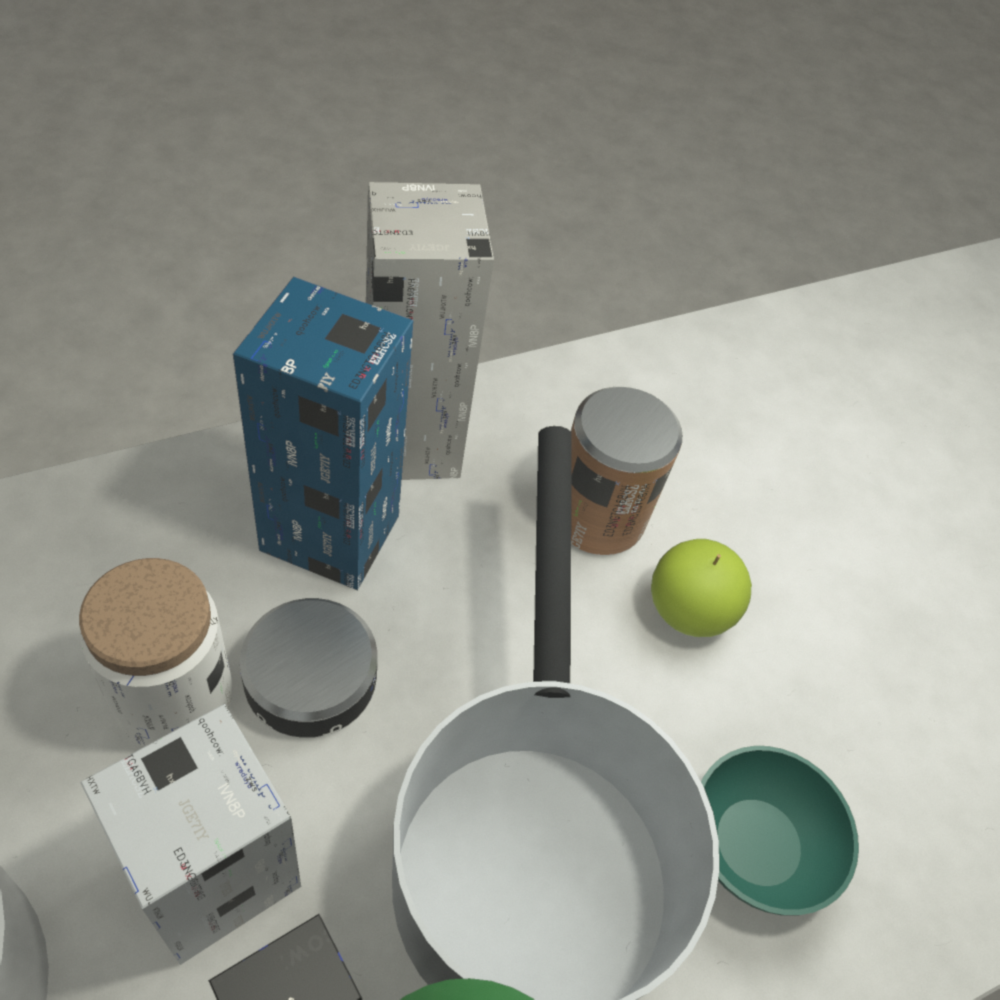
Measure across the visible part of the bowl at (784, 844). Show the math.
Actual span: about 9.8 cm
Opposite edges: (768, 746), (797, 914)
Span in pixels = sqrt((797 - 768)^2 + (914 - 746)^2) = 170 px
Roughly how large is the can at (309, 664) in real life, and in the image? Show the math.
Actual span: about 8.8 cm
Opposite edges: (309, 598), (309, 737)
Span in pixels = 737 - 598 = 139 px
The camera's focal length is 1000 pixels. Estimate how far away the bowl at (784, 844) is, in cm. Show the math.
Depth = focal length * actual span / span in pixels = 1000 * 9.8 / 170 = 57.6 cm
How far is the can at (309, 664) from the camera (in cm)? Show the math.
Depth = focal length * actual span / span in pixels = 1000 * 8.8 / 139 = 63.3 cm
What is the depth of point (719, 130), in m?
2.21
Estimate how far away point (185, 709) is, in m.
0.57
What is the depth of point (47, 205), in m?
1.81
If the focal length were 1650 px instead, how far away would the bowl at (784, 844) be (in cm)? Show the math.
Depth = focal length * actual span / span in pixels = 1650 * 9.8 / 170 = 95.1 cm
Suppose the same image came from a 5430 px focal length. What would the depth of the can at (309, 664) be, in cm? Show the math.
Depth = focal length * actual span / span in pixels = 5430 * 8.8 / 139 = 343.8 cm
